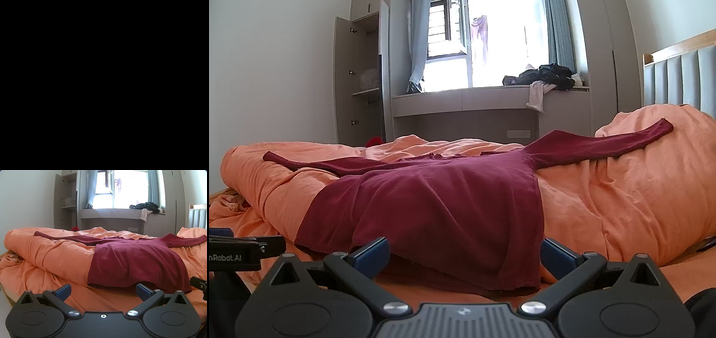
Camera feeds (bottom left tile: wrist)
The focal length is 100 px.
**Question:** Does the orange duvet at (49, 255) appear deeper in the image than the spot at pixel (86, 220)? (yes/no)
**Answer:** no

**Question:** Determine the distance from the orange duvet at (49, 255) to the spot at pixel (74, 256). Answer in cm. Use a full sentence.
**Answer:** The distance of the orange duvet at (49, 255) from the spot at pixel (74, 256) is about 12.6 cm.

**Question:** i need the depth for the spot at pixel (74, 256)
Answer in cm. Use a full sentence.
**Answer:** Along the camera's viewing axis, the spot at pixel (74, 256) is 35.7 cm out.

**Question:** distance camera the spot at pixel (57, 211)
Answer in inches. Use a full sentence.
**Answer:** Along the camera's viewing axis, the spot at pixel (57, 211) is 82.5 in out.

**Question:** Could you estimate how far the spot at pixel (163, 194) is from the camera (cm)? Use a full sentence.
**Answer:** The distance between the lens and the spot at pixel (163, 194) is 168.8 cm.

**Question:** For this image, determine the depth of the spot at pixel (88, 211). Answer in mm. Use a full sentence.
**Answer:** The range from the camera to the spot at pixel (88, 211) is 2107 mm.

